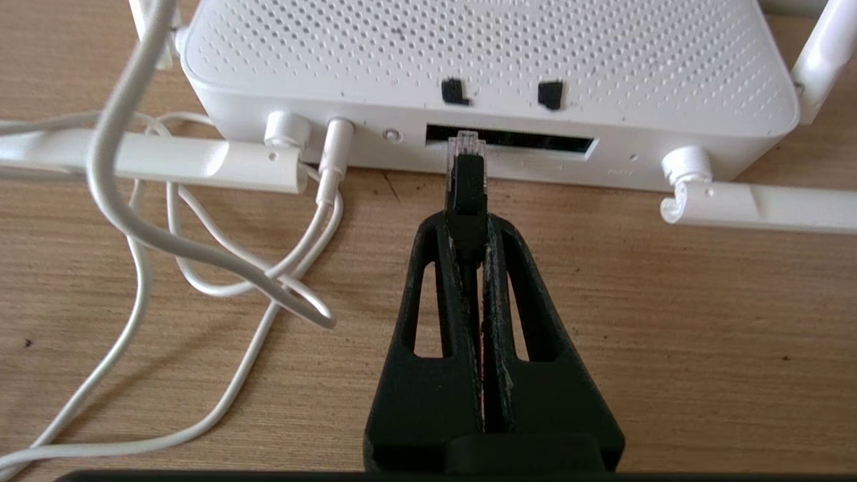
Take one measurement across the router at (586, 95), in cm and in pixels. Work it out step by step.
Actual size ≈ 20.1 cm
Edge pixels: (197, 95), (797, 95)
Size in the image = 797 - 197 = 600 px
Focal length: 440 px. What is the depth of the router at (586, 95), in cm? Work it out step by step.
Depth = focal length · actual size / size in the image = 440 · 20.1 / 600 = 14.7 cm
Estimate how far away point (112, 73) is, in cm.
18.1
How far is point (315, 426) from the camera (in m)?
0.13
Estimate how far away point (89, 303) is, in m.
0.14
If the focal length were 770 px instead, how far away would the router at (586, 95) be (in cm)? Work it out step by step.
Depth = focal length · actual size / size in the image = 770 · 20.1 / 600 = 25.8 cm
